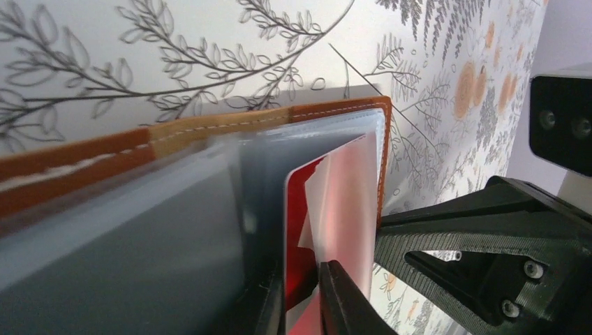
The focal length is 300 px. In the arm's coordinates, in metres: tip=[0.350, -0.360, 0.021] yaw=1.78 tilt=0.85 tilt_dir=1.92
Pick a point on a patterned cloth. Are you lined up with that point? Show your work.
Patterned cloth: pixel (120, 65)
Going straight down, the gripper lands at: (303, 275)
Offset right in the image ~ -0.038 m
Offset up in the image ~ 0.063 m
Image right, in the arm's axes = (cos(yaw), sin(yaw)) = (cos(1.78), sin(1.78)) = (-0.208, 0.978)
Image up, in the arm's axes = (-sin(yaw), cos(yaw)) = (-0.978, -0.208)
Move = offset right * image right + offset up * image up = -0.038 * (-0.208, 0.978) + 0.063 * (-0.978, -0.208) = (-0.054, -0.050) m
Goal = tip + move = (0.350, -0.360) + (-0.054, -0.050) = (0.296, -0.410) m
Length of the move = sqrt((-0.054)**2 + (-0.050)**2) = 0.074 m
Lined up (within 0.02 m)? 0.074 >= 0.02, so no
